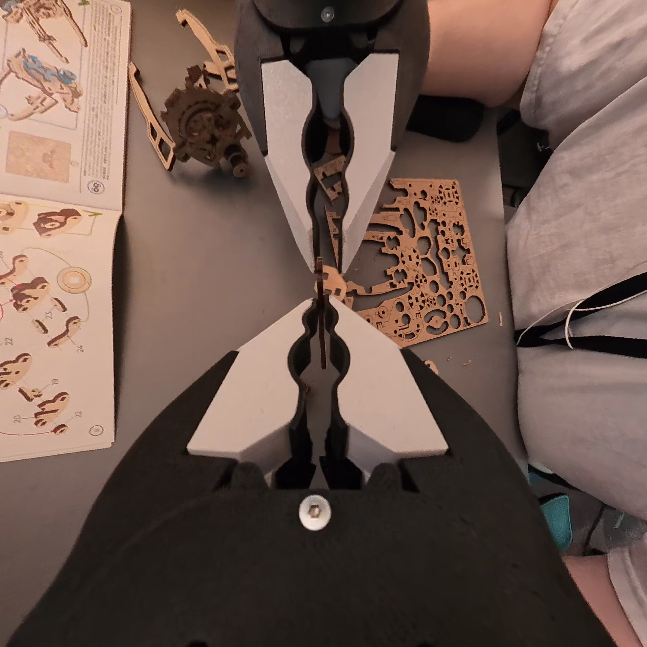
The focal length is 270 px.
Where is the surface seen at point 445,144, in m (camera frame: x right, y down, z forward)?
(0.141, -0.206, 0.313)

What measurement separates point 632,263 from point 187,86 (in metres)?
0.344

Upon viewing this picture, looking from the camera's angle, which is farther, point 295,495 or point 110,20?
point 110,20

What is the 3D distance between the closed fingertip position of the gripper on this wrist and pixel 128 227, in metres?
0.140

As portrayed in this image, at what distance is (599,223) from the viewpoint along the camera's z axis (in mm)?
241

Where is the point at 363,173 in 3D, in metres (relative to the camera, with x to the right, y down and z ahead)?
(0.020, -0.075, 0.136)

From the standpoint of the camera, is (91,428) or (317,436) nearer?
(91,428)

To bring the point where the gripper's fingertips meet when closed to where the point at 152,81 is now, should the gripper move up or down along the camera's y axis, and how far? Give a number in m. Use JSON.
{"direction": "up", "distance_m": 0.159}

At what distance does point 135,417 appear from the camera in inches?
6.74

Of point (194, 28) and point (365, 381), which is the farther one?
point (194, 28)

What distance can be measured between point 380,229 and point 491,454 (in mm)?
236

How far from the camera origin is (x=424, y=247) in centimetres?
28.5

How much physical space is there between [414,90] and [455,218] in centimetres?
20.2

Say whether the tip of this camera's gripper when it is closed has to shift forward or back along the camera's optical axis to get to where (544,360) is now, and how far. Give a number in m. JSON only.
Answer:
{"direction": "forward", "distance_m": 0.120}

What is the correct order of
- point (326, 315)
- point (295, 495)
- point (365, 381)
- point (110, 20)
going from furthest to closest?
1. point (110, 20)
2. point (326, 315)
3. point (365, 381)
4. point (295, 495)

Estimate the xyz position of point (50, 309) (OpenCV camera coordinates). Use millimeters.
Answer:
(-150, -8, 149)

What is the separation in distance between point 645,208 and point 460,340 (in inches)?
6.80

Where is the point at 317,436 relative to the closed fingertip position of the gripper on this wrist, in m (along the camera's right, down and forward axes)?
(-0.004, 0.105, 0.065)

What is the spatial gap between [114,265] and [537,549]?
228 millimetres

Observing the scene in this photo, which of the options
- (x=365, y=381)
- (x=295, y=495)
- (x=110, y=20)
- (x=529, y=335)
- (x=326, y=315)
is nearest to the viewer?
(x=295, y=495)

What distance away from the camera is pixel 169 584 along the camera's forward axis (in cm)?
4.2

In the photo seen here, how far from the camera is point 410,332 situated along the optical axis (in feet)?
0.866

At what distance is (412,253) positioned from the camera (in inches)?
10.74

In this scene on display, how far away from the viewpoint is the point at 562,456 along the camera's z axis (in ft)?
0.823

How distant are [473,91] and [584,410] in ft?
1.115

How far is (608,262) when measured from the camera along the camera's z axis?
23.5 centimetres

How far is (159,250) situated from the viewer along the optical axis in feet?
0.610
